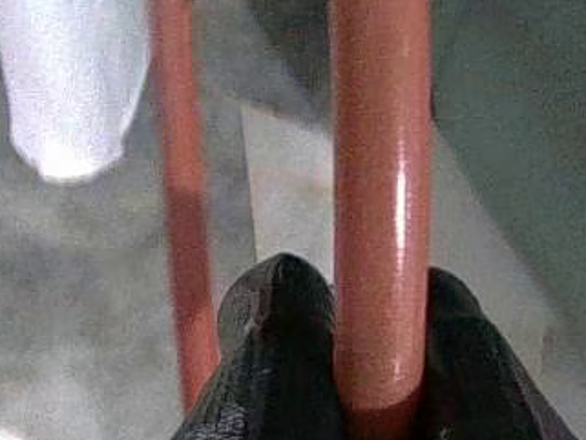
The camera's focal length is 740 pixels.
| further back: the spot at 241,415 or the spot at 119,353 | The spot at 119,353. |
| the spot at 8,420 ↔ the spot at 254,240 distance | 30.7 centimetres. |
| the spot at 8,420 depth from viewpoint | 68.3 centimetres. |
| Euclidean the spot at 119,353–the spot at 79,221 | 14.9 centimetres. |
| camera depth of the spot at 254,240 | 80.5 centimetres. |
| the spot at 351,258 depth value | 6.7 centimetres. |
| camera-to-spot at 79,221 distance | 78.0 centimetres. |
